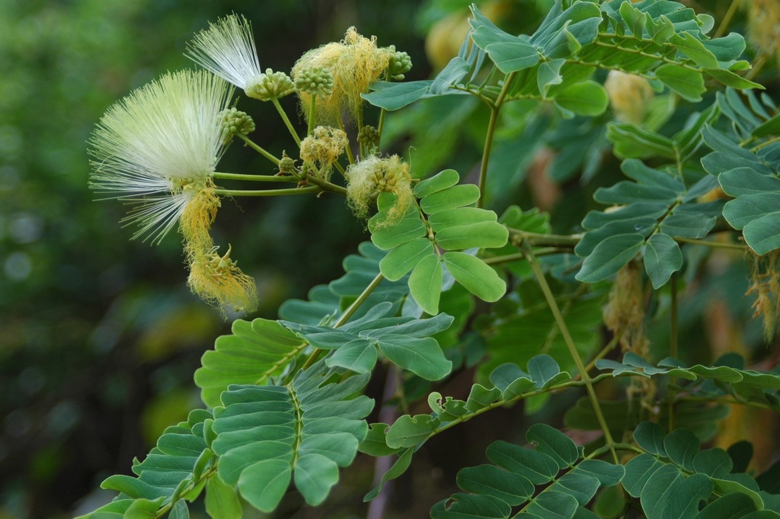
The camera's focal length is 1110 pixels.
How about the white powderpuff flower seen at x=161, y=148, does it exceed 0.08 m across? No.
Width of the flower cluster seen at x=202, y=126 greater than 0.23 m? No.
What's the real length of the leaf stem seen at x=570, y=346, longest dimension? 0.091 m.
Edge to edge, how wide is the leaf stem seen at x=570, y=346? 0.003 m.
